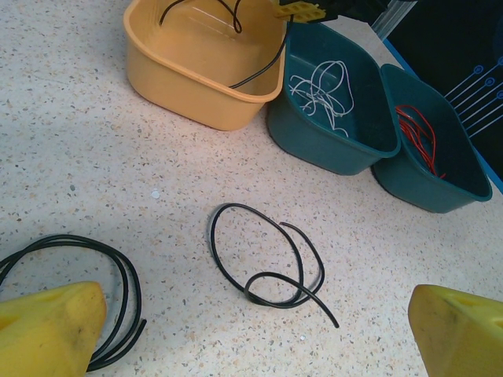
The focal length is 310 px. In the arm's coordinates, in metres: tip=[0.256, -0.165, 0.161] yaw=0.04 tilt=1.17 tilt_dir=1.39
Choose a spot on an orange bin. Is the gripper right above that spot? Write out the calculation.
Orange bin: at (200, 47)
Spot straight below the gripper: (156, 360)
Gap right in the image ≈ -0.017 m, after correcting for the viewing angle (in raw pixels, the point is right of the landing spot)
Gap up in the image ≈ 0.361 m
Image right, in the arm's axes = (cos(yaw), sin(yaw)) = (cos(0.04), sin(0.04)) = (0.999, 0.040)
Image up, in the arm's axes = (-sin(yaw), cos(yaw)) = (-0.040, 0.999)
Move = gap right · image right + gap up · image up = -0.017 · (0.999, 0.040) + 0.361 · (-0.040, 0.999) = (-0.031, 0.360) m
New position = tip + move = (0.256, -0.165) + (-0.031, 0.360) = (0.225, 0.195) m
Length of the move = √((-0.031)² + 0.360²) = 0.361 m
Lined up (within 0.02 m)? 0.361 ≥ 0.02, so no
